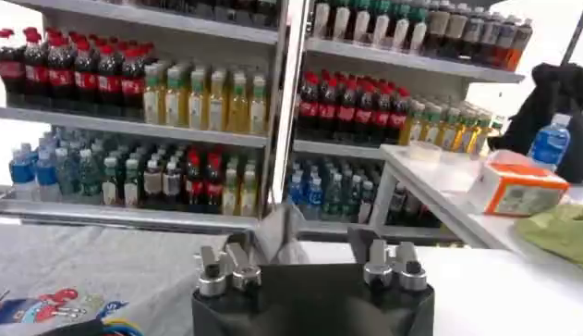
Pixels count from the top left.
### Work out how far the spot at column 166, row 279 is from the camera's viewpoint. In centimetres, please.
31.7 cm

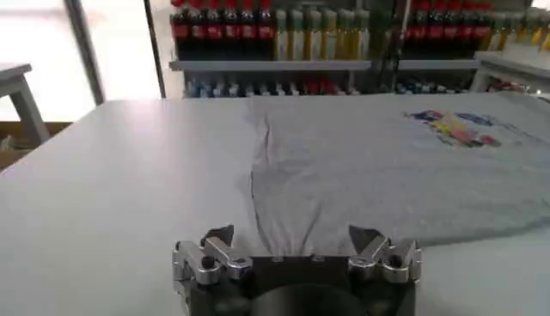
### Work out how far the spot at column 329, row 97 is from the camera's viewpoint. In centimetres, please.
56.5 cm

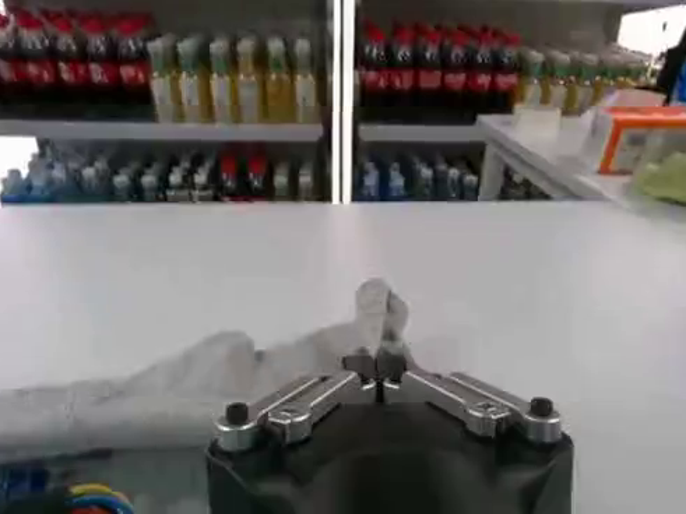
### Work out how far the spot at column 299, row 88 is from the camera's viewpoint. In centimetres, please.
120.9 cm

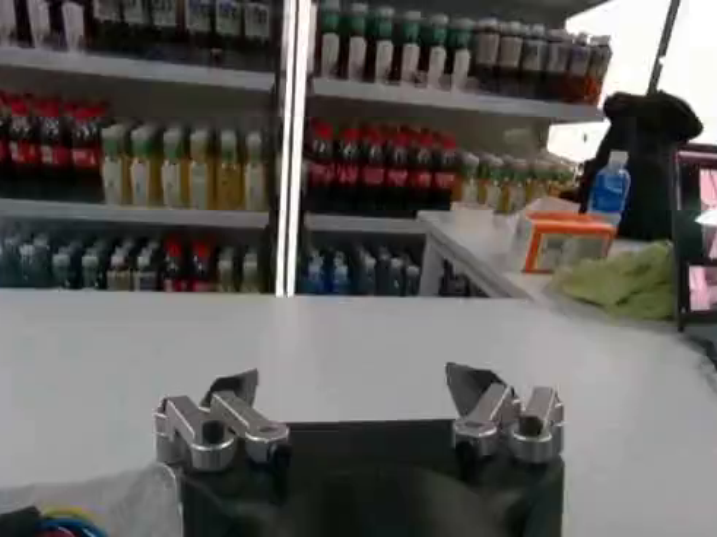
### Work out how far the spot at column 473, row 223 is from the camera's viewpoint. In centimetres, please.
112.6 cm

